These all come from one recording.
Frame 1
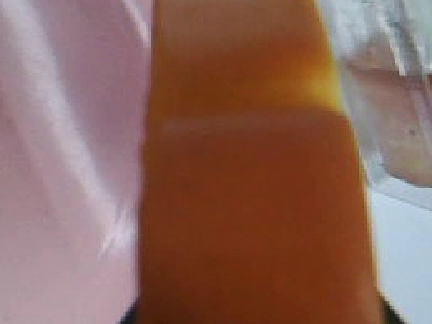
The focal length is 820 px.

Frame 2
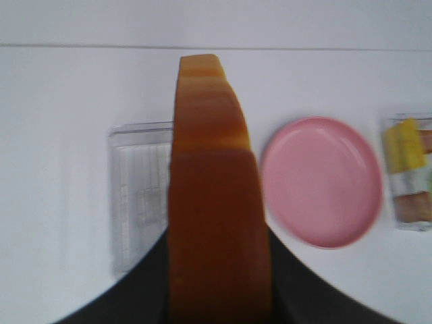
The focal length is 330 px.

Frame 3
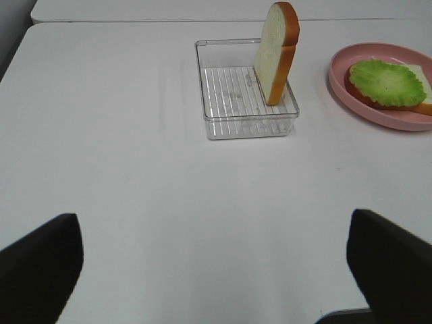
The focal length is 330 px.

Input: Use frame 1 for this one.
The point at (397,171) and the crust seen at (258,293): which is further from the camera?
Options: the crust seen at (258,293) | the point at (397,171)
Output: the point at (397,171)
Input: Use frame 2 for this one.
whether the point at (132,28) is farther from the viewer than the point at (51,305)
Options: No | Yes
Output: Yes
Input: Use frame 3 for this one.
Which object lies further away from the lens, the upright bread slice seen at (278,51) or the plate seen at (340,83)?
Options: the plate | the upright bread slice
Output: the plate
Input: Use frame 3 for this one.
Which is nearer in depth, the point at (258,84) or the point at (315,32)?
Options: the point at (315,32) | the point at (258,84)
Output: the point at (258,84)
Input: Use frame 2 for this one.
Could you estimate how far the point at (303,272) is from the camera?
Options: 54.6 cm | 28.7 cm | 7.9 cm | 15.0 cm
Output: 7.9 cm
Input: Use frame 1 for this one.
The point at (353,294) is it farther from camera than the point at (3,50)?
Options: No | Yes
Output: No
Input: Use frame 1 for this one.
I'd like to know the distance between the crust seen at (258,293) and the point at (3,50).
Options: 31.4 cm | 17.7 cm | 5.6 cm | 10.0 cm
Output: 17.7 cm
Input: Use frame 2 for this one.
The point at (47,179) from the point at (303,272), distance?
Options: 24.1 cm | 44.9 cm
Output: 44.9 cm
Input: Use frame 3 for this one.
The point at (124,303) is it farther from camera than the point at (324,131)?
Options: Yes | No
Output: No
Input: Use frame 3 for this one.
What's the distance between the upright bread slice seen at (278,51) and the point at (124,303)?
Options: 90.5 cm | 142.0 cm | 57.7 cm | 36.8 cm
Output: 36.8 cm
